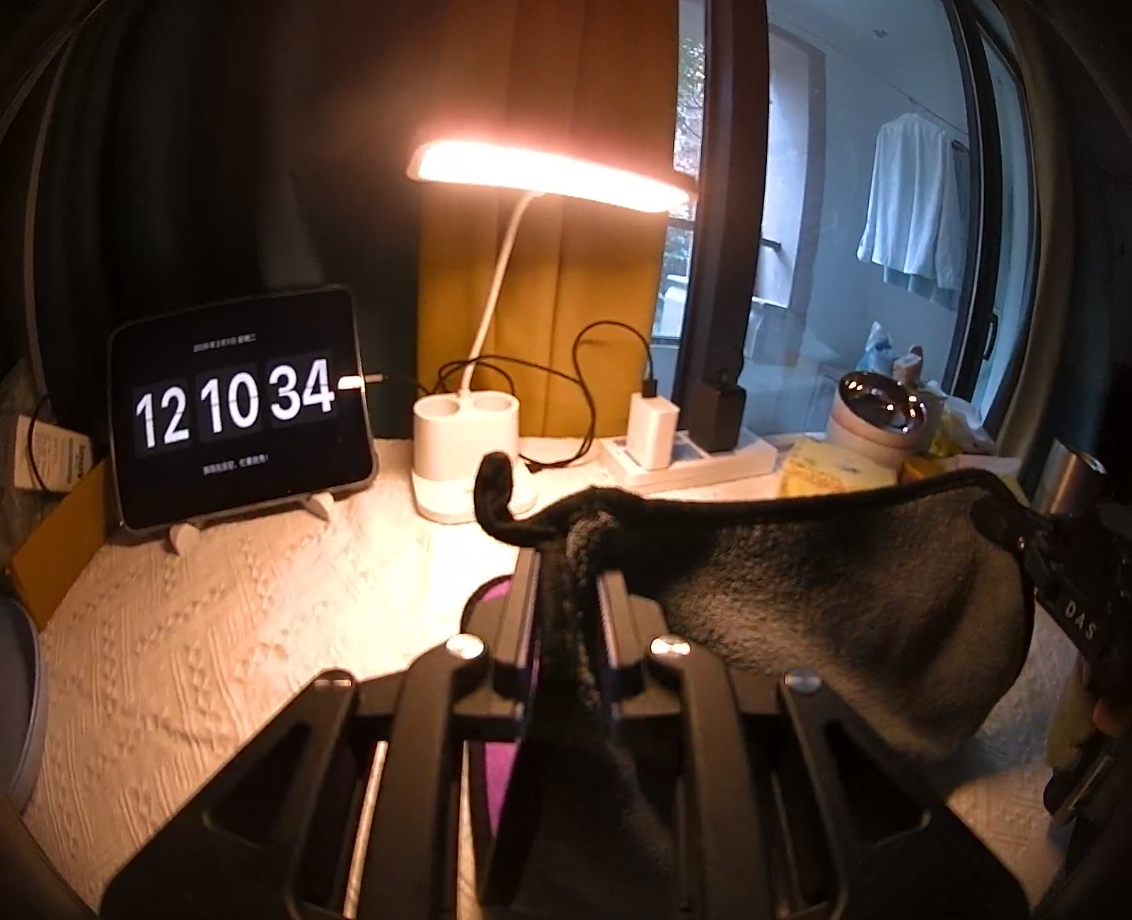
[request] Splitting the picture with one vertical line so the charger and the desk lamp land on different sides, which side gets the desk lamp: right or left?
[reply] Left
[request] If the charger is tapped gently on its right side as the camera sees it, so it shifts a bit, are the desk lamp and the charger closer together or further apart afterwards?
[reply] Closer together
